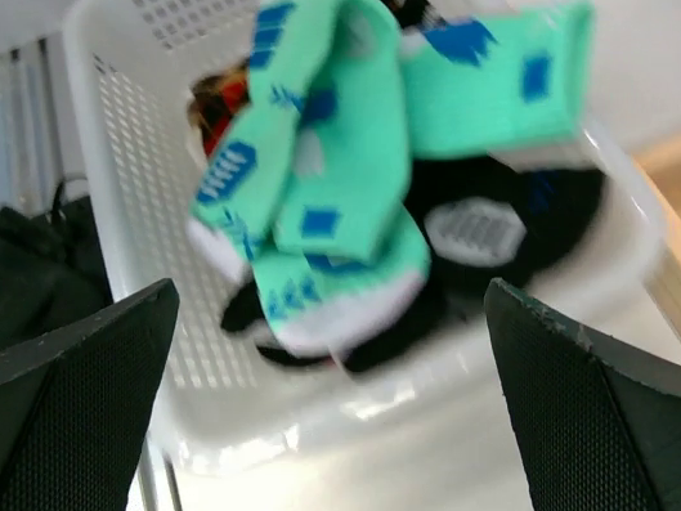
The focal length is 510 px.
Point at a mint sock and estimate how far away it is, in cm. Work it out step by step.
Location: (346, 187)
Opposite edges: (329, 253), (390, 13)
Size in pixels = sqrt((390 - 329)^2 + (253 - 13)^2) = 248 px
Actual size: about 13.5 cm
Depth = focal length * actual size / size in pixels = 510 * 13.5 / 248 = 27.8 cm
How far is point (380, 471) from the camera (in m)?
0.304
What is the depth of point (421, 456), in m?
0.304
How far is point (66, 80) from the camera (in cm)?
47.3
